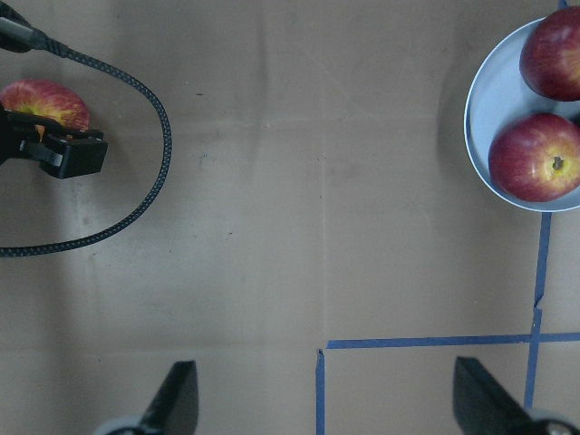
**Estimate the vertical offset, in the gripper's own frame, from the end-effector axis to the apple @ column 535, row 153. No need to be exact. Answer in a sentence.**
For the arm to point straight at the apple @ column 535, row 153, its up/down shift in the end effector's frame is 0.09m up.

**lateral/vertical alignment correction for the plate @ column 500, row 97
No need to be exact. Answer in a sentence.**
To line the gripper up with the plate @ column 500, row 97, it should move 0.19m right and 0.15m up.

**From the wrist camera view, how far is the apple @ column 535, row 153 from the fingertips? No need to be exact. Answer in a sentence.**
The gap from the gripper tips to the apple @ column 535, row 153 is around 0.30m.

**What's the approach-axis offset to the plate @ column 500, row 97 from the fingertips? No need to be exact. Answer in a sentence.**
The gripper's remaining advance to be level with the plate @ column 500, row 97 is 0.26m.

